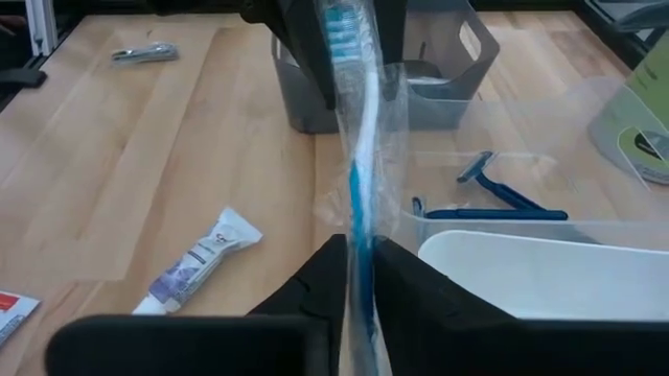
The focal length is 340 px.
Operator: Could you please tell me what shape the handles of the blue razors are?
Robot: The razor handles are long, thin and fairly straight.
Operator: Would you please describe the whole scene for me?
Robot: A dark gripper is holding a blue and white toothbrush in a clear plastic wrapper above a light wooden surface. A small white and purple tube lies on the left, and blue razors sit in a clear container on the right. Behind them is a grey bin, with part of a green and white container at the right edge.
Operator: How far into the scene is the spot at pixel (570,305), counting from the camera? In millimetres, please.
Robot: 217
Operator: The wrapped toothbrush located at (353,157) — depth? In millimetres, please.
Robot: 109
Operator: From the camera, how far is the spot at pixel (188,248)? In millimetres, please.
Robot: 260
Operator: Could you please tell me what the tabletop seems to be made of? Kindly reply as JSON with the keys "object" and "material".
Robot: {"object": "tabletop", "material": "wood"}
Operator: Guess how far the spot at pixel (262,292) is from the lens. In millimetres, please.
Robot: 239
